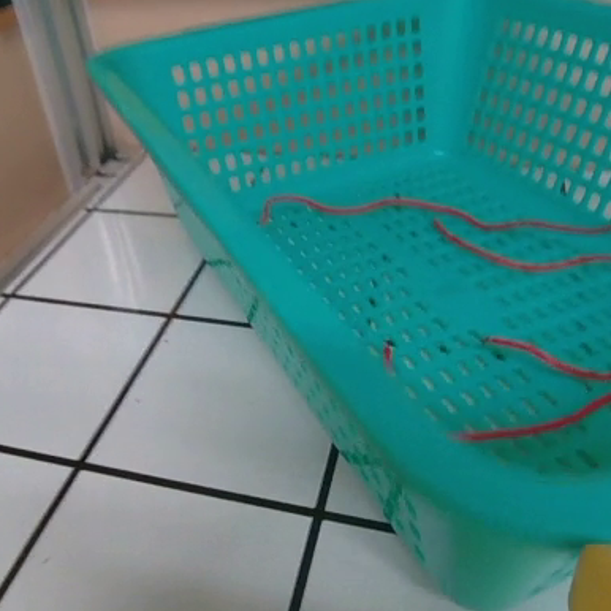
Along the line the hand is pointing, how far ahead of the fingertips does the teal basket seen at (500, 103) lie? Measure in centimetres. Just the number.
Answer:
35.1
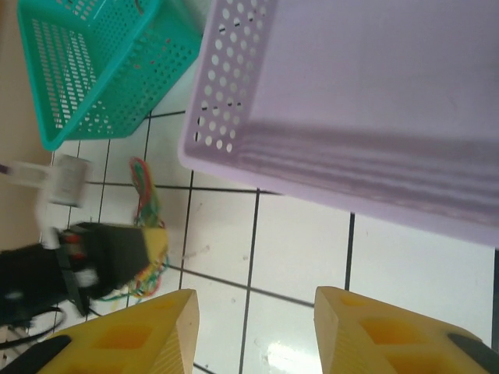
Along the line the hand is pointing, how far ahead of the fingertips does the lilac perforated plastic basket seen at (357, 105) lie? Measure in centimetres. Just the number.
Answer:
20.9
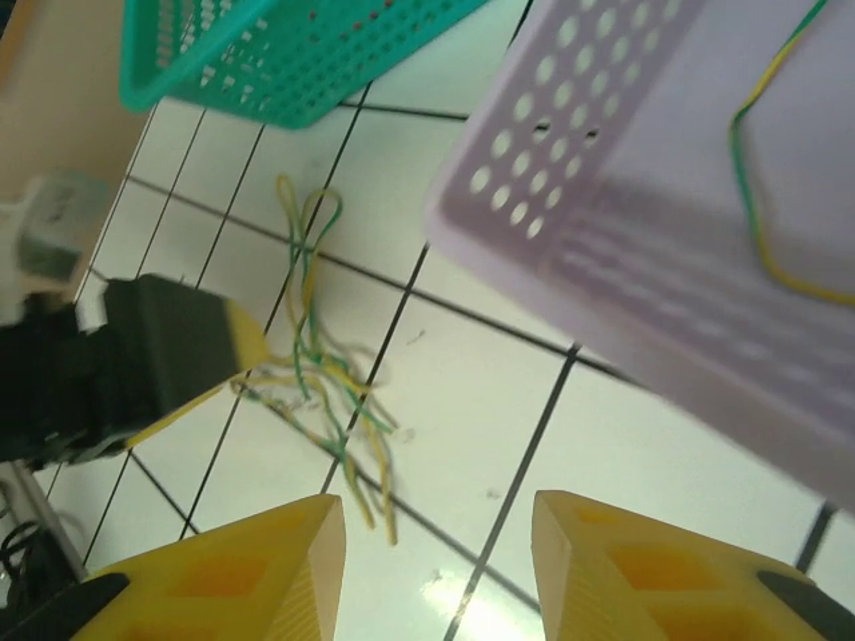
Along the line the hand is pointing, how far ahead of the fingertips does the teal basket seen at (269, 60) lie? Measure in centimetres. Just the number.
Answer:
25.0
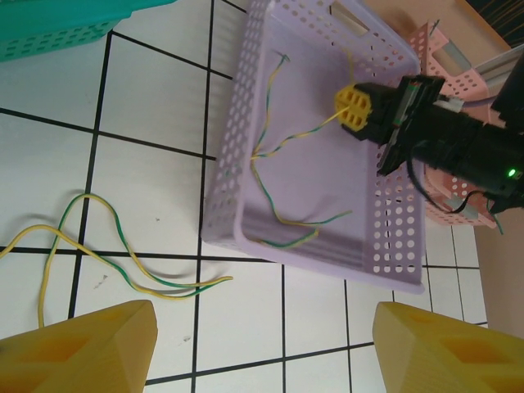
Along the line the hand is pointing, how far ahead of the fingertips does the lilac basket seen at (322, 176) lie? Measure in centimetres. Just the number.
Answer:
31.6
